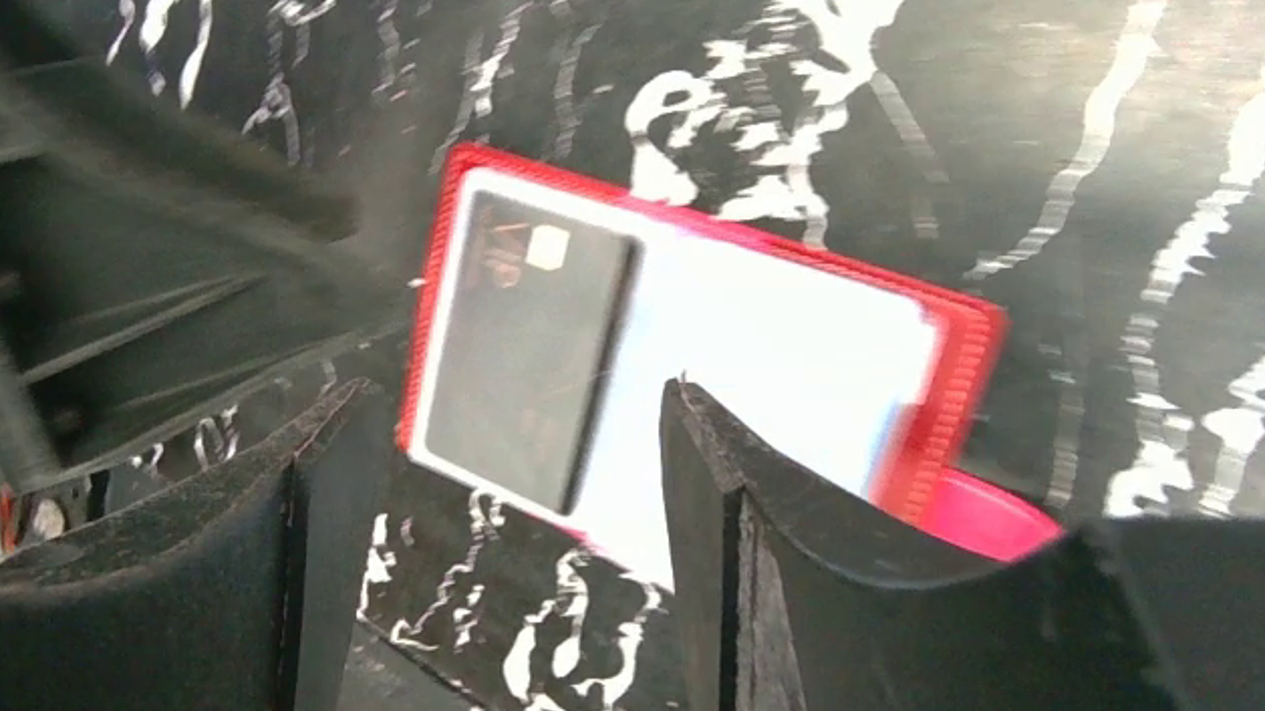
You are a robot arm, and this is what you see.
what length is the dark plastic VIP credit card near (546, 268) 8.3 centimeters
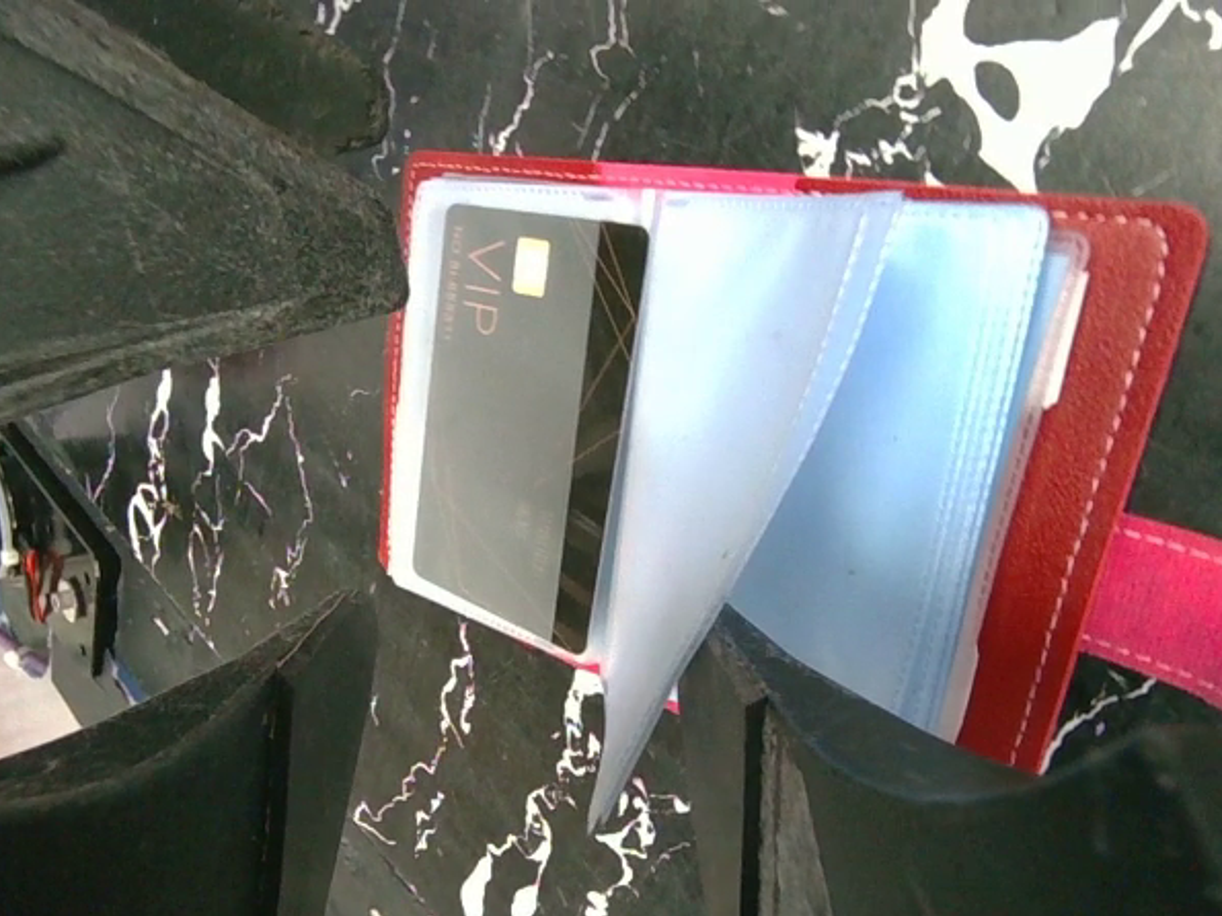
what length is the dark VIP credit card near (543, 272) 8.5 centimeters
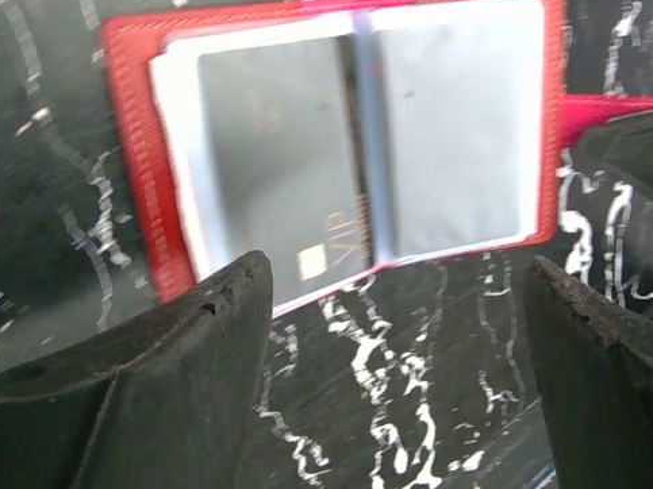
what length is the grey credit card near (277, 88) 8.4 centimeters
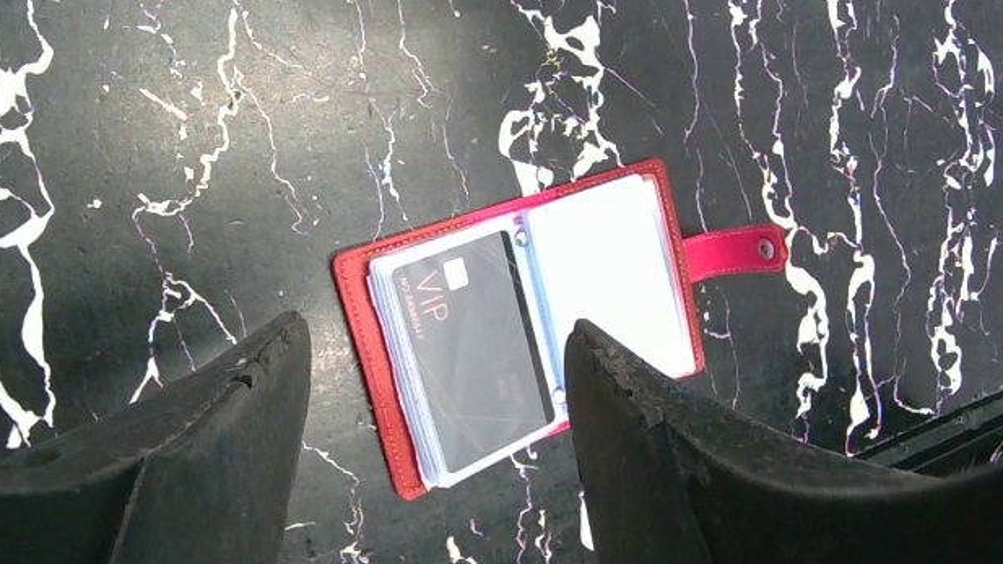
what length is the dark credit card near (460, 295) 8.4 centimeters
